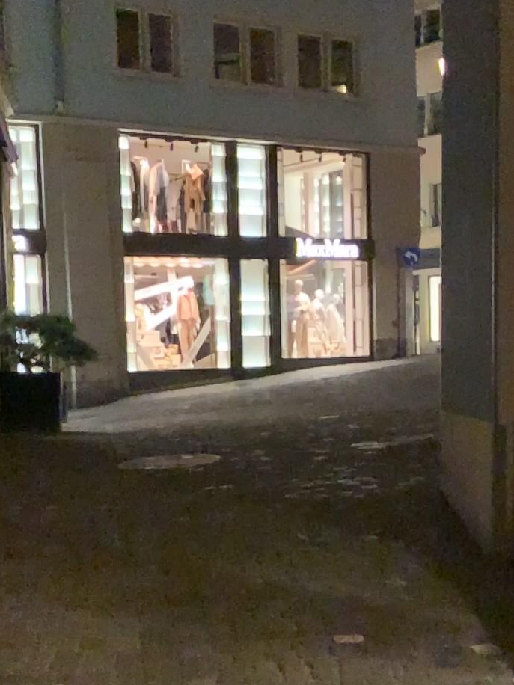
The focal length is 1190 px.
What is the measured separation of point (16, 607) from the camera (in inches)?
179

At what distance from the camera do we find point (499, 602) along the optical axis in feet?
14.8

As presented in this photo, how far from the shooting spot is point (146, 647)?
13.6 feet

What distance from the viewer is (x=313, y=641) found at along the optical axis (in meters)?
4.16
